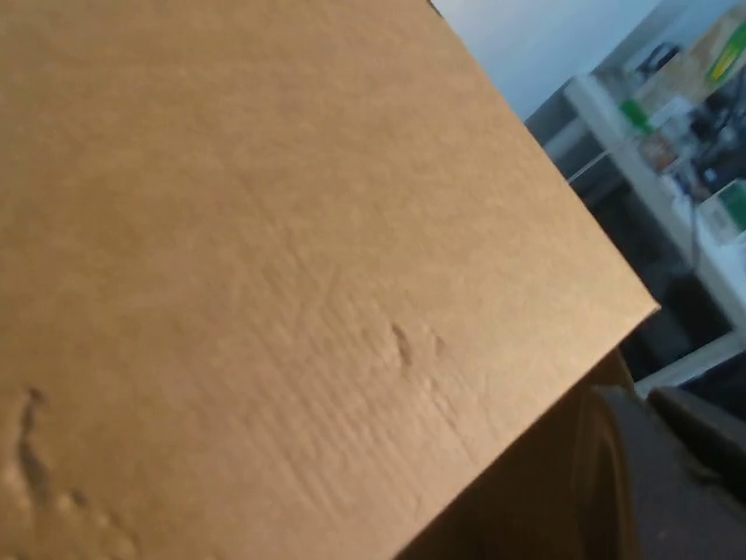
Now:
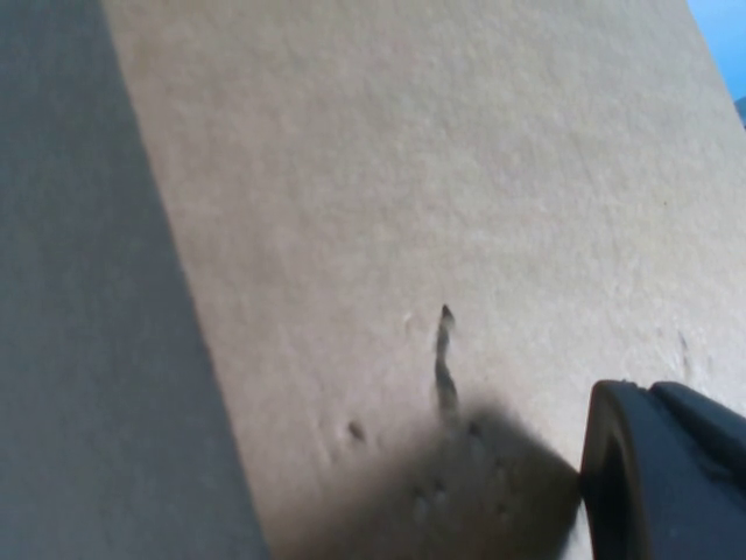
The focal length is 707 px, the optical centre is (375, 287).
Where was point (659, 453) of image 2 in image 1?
on the gripper
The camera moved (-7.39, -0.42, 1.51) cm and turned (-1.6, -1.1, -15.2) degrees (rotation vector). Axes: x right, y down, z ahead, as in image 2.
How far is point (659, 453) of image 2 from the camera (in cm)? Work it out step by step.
Same point in image 1: it moves with the camera, so can't triangulate
Depth ≈ 9.1 cm
